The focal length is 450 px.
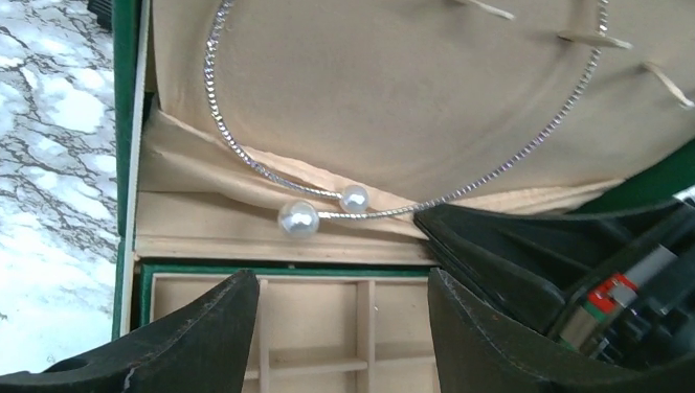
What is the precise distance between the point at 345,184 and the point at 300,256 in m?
0.042

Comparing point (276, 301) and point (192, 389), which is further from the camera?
point (276, 301)

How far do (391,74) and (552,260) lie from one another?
0.107 meters

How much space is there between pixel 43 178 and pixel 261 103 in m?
0.145

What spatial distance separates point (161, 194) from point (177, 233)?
0.052 feet

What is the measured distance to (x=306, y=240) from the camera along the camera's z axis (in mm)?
197

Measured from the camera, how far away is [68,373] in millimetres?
65

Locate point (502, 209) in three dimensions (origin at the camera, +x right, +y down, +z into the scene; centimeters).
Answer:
(7.1, 0.6, 20.5)

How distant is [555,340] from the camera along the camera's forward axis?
0.531 ft

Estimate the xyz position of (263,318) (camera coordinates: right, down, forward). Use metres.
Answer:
(-0.037, 0.054, 0.198)

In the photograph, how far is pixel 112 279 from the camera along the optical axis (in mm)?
219

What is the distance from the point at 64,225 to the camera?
216mm

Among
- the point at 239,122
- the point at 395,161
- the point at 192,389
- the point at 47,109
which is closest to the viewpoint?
the point at 192,389

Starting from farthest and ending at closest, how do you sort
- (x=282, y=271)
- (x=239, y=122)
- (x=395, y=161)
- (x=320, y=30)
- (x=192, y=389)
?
1. (x=282, y=271)
2. (x=395, y=161)
3. (x=239, y=122)
4. (x=320, y=30)
5. (x=192, y=389)

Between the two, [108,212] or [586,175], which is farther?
[108,212]

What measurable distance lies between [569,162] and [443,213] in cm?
5.7

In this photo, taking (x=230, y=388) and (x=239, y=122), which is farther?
(x=239, y=122)

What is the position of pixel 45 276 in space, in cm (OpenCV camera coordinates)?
(-13.8, 3.7, 20.9)

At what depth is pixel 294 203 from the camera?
17.5cm

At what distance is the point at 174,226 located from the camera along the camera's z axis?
0.177 metres

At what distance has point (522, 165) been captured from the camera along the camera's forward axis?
0.604ft

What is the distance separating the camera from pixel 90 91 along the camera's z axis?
0.764 ft

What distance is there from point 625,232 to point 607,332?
0.059 m
